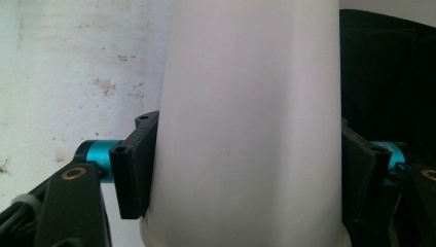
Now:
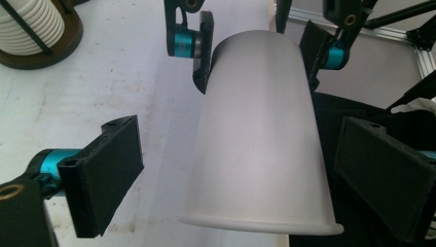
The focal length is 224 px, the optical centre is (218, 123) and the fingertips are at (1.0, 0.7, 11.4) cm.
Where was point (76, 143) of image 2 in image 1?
[66, 74]
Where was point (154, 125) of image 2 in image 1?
[152, 49]
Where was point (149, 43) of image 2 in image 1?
out of view
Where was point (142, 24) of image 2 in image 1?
out of view
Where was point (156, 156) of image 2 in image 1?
[156, 86]
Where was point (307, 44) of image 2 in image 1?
out of view
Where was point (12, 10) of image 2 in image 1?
out of view
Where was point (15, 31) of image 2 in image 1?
out of view
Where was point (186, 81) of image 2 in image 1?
out of view
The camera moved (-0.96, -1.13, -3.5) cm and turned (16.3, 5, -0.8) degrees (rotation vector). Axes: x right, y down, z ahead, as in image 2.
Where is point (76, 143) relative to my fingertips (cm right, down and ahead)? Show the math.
In image 1: (66, 74)
Lens distortion: small
With the camera's turn undone = (66, 74) rotated by (-16.3, -5, 0.8) degrees = (40, 135)
Shift in x = 40 - 76 = -36 px
Pixels from centre = 40 - 218 = -178 px
Depth = (focal length * move right - pixels from centre * move ahead) / shift = (224 * (-0.96) - (-178) * (-3.5)) / (-36) = (-215.04 - 623) / (-36) = -838.04 / (-36) = 23.3 cm
Right of the camera = (x - centre x) * depth / focal length = (76 - 218) * 23.3 / 224 = -14.8 cm
Down from the camera = (y - centre y) * depth / focal length = (143 - 123) * 23.3 / 224 = 2.1 cm
From the fingertips = (right, down, depth) - fingertips = (-14.8, 2.1, 23.3) - (1.0, 0.7, 11.4) = (-15.8, 1.4, 11.9) cm
Would the fingertips close on that exact spot? no
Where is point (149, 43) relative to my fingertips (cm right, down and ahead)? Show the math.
In image 1: out of view, so can't triangulate
Depth ~ 29.0 cm
Right of the camera = (x - centre x) * depth / focal length = (149 - 218) * 29.0 / 224 = -8.9 cm
Down from the camera = (y - centre y) * depth / focal length = (43 - 123) * 29.0 / 224 = -10.4 cm
From the fingertips = (right, down, depth) - fingertips = (-8.9, -10.4, 29.0) - (1.0, 0.7, 11.4) = (-9.9, -11.1, 17.6) cm
Would the fingertips close on that exact spot? no
